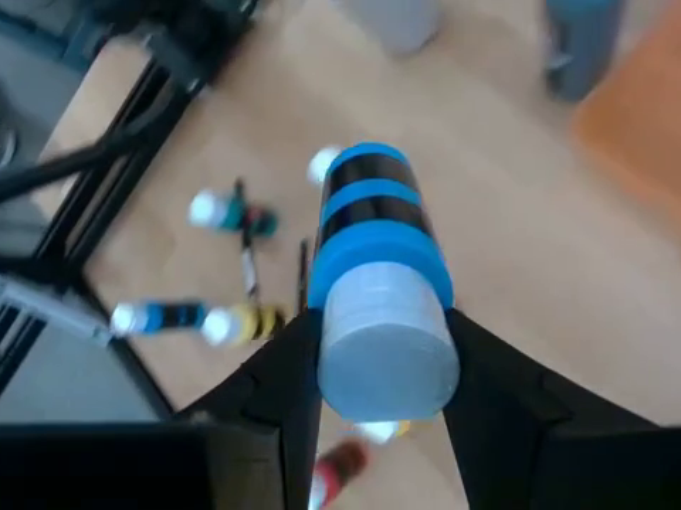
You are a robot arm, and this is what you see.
I want to know how far the blue bottle located at (371,225) is from the camera. Reply in plain English.
The blue bottle located at (371,225) sits 4.1 in from the camera.
Guess how far point (122,367) is from the lens. Reply in plain English.
The depth at point (122,367) is 22.4 in.
Give me the depth of point (36,210). Reply in plain English.
The image puts point (36,210) at a depth of 26.4 in.
I'd like to know the distance between the blue bottle located at (371,225) and point (36,210). Reply in plain English.
The distance from the blue bottle located at (371,225) to point (36,210) is 28.7 in.
Measure point (122,367) to point (571,104), straight line. Reply in plain English.
Measured in 3D, the distance from point (122,367) to point (571,104) is 22.3 in.
